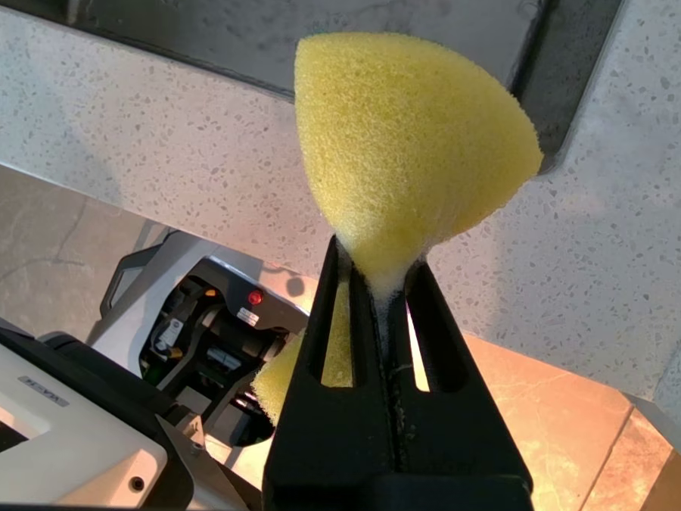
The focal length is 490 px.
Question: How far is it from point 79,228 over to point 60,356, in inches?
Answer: I'd say 41.0 in.

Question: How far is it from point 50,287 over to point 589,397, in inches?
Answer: I'd say 58.4 in.

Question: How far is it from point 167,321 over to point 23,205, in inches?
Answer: I'd say 26.2 in.

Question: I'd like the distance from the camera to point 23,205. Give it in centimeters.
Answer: Close to 135.6 cm.

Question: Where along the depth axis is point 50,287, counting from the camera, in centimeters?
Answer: About 137.6 cm from the camera.

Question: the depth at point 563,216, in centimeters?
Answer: I'd say 28.7 cm.

